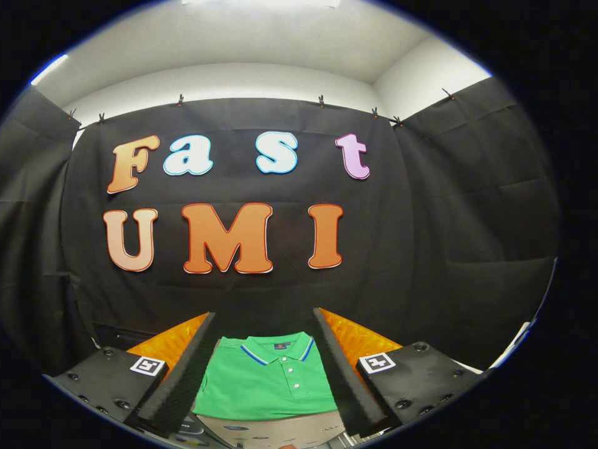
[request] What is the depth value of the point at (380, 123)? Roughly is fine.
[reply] 1096 mm
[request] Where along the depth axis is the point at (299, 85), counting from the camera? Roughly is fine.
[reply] 1043 mm
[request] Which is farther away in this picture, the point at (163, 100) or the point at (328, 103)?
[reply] the point at (328, 103)
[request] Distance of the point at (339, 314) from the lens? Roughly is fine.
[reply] 903 mm
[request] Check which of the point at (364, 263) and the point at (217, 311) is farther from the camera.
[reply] the point at (364, 263)
